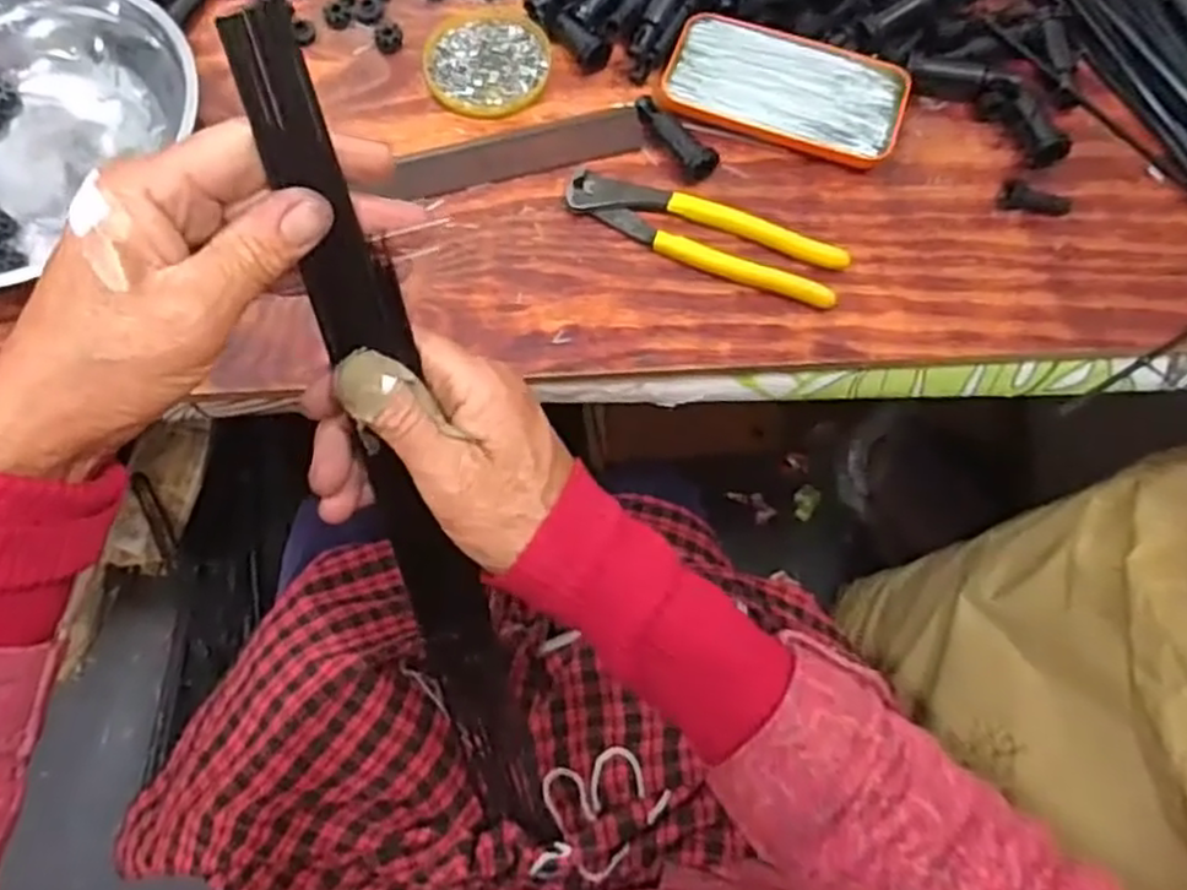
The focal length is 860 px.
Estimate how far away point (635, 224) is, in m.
0.50
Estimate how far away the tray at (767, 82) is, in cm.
54.3
